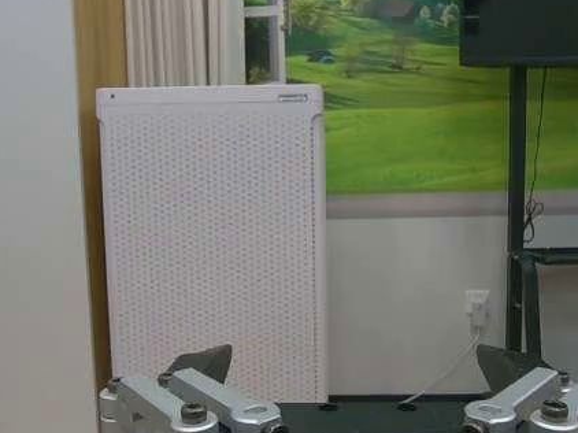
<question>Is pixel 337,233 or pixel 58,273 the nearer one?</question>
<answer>Pixel 58,273</answer>
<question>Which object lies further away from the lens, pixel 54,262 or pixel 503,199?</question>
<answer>Pixel 503,199</answer>
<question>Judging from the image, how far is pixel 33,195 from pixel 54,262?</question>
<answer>0.18 m</answer>
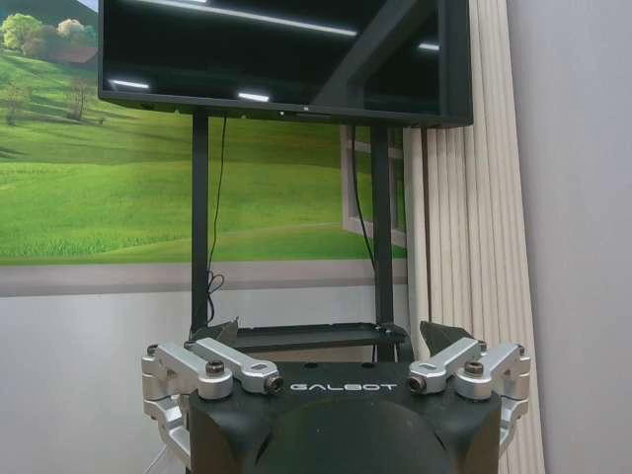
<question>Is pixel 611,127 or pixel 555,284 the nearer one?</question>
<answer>Pixel 611,127</answer>
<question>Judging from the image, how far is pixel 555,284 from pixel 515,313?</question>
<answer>0.13 m</answer>
